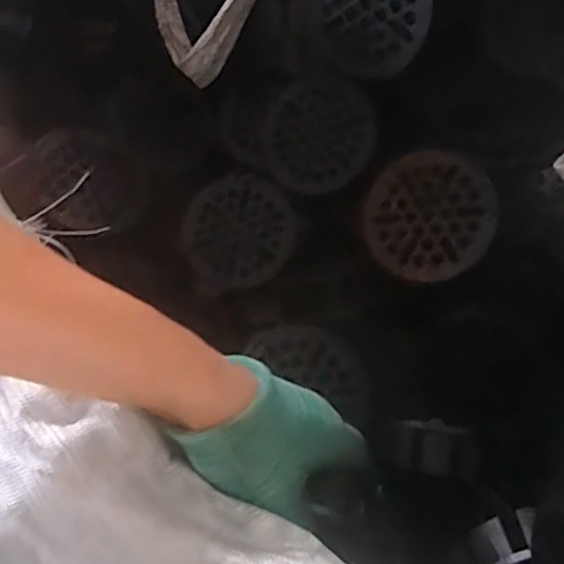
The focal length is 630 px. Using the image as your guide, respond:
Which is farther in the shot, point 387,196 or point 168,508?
point 387,196

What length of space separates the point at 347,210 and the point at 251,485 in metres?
0.415

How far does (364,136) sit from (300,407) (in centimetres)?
41.8

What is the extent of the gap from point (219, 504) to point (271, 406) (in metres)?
0.060

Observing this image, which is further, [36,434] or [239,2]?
[239,2]

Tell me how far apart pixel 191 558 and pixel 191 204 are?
50.5 centimetres

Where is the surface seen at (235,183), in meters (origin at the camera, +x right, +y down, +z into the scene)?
(-0.056, -0.118, 0.757)

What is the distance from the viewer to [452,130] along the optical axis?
0.661m

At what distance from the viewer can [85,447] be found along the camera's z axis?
14.71 inches

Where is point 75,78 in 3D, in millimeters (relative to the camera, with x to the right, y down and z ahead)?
(-277, -273, 830)

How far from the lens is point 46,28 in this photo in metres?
0.814

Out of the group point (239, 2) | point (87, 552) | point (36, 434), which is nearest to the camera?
point (87, 552)

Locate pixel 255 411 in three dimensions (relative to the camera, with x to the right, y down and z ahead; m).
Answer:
(-0.014, 0.069, 0.341)

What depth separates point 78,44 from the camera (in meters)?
0.824

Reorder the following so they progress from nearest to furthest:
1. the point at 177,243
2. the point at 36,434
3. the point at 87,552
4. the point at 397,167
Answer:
the point at 87,552 → the point at 36,434 → the point at 397,167 → the point at 177,243

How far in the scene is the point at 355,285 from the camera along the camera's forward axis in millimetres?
671

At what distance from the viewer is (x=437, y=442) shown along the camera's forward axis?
54.2cm

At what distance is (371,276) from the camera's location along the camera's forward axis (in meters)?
0.669

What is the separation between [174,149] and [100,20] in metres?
0.220

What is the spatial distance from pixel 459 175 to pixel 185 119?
333 millimetres

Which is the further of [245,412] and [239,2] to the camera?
[239,2]

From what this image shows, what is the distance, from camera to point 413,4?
0.560 metres

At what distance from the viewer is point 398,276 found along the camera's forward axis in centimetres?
65.6
